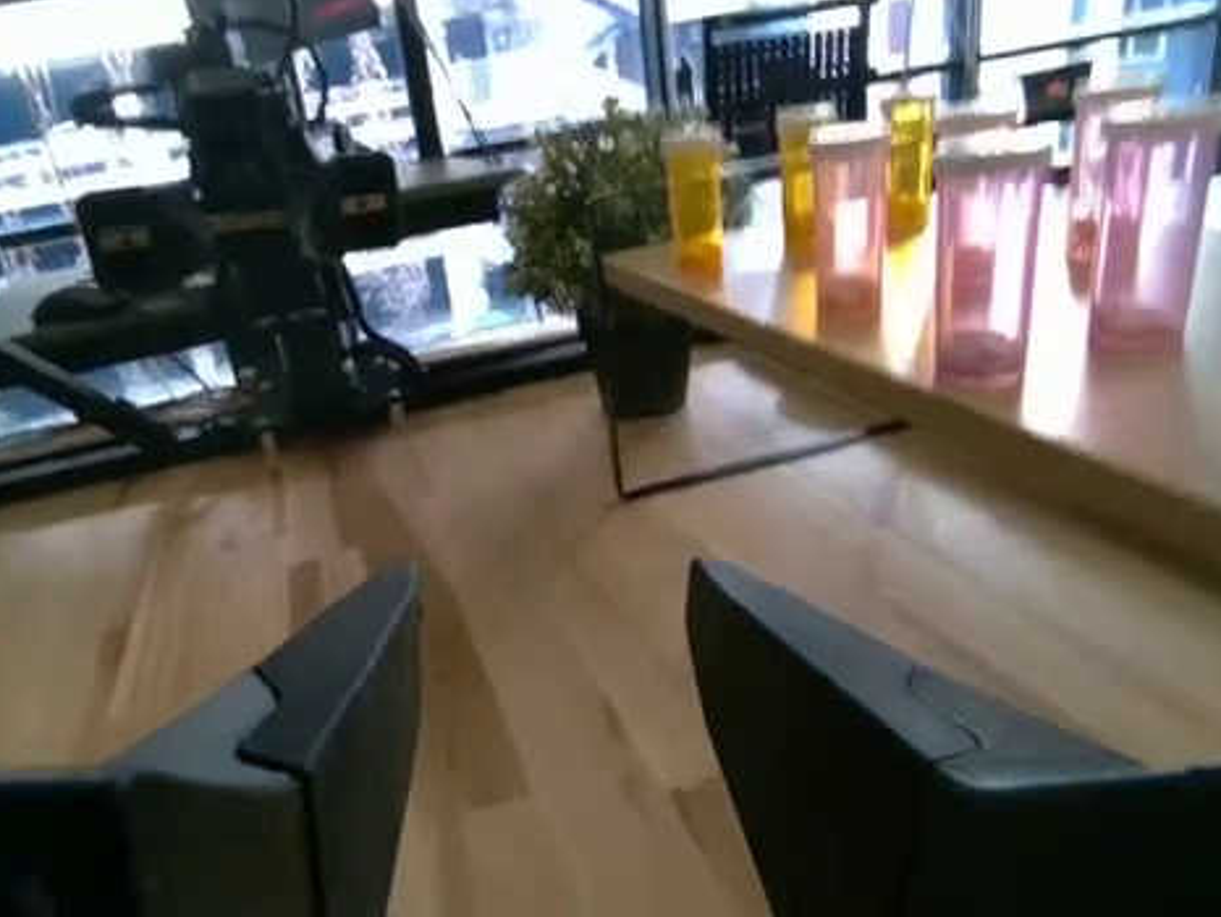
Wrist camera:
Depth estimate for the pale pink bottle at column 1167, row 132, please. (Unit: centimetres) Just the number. 21.3
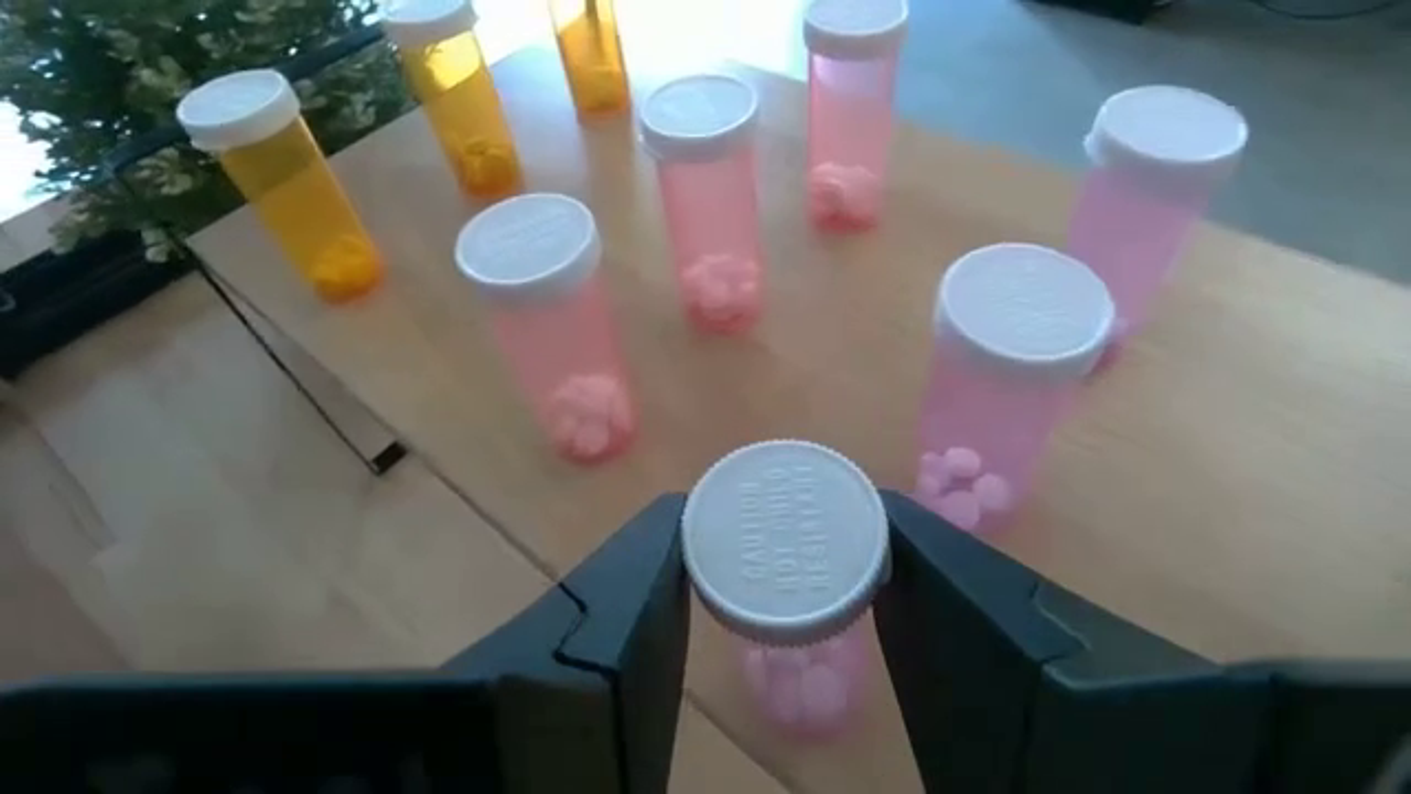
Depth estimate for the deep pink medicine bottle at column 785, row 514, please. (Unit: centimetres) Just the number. 9.0
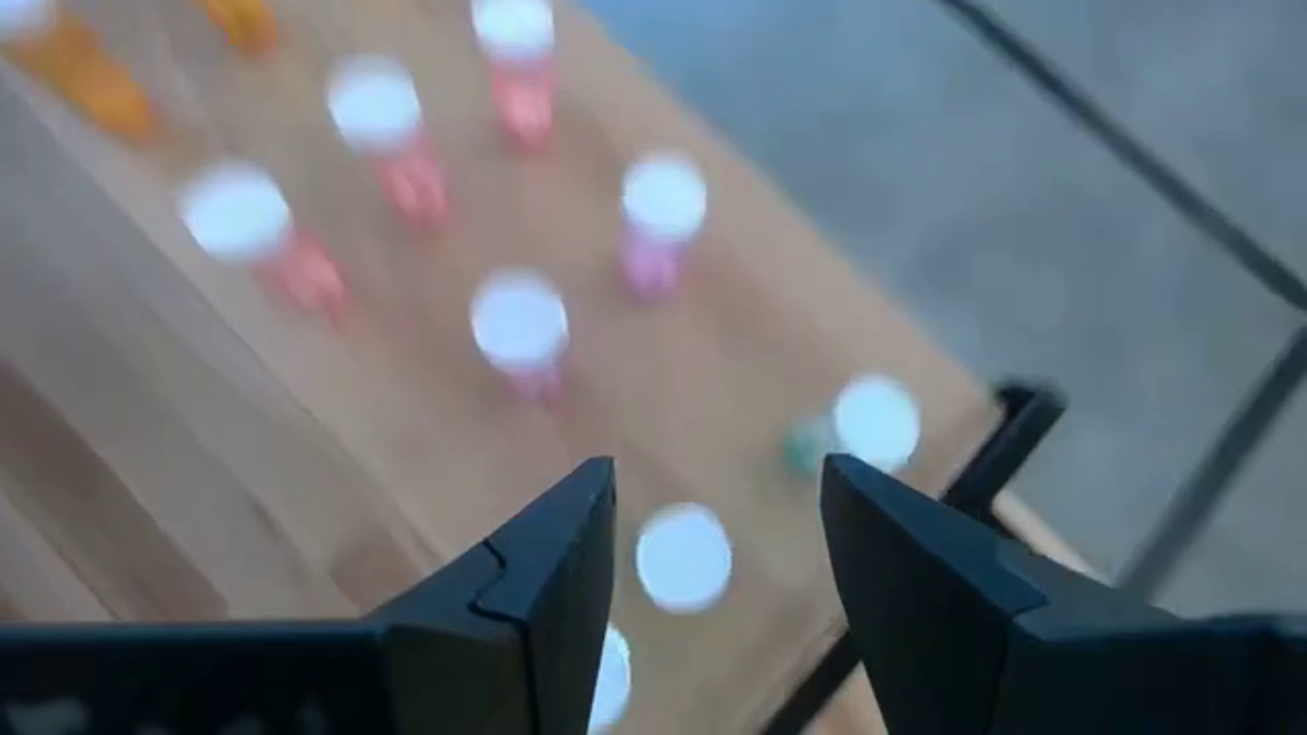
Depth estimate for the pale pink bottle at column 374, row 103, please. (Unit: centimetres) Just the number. 20.6
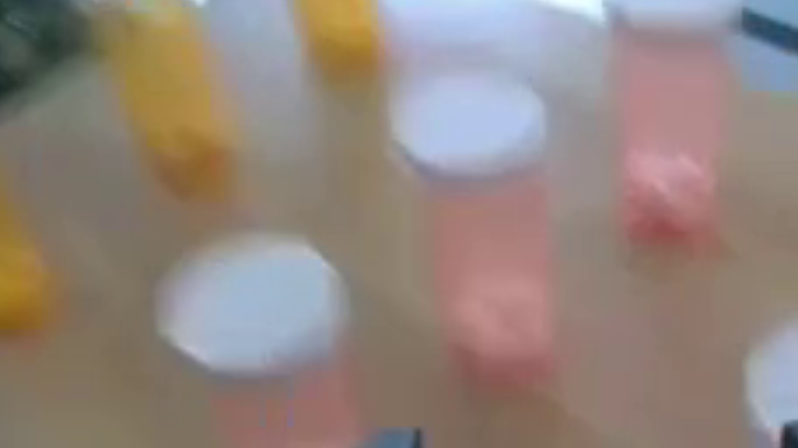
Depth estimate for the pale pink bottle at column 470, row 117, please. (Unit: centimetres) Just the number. 20.1
